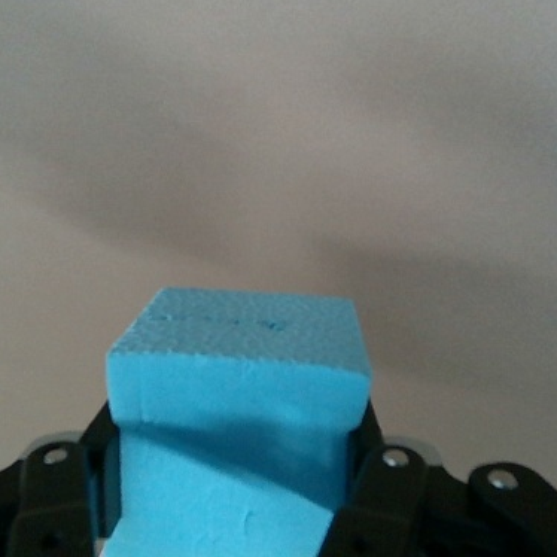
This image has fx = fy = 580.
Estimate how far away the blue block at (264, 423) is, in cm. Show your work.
Real size ≈ 5.2 cm
Endpoints: (116, 422), (356, 424)
Apparent size = √((356 − 116)² + (424 − 422)²) = 240 px
Depth = focal length × real size ÷ apparent size = 580 × 5.2 ÷ 240 = 12.6 cm
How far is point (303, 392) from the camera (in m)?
0.12
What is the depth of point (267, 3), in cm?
24.6
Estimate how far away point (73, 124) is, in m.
0.28
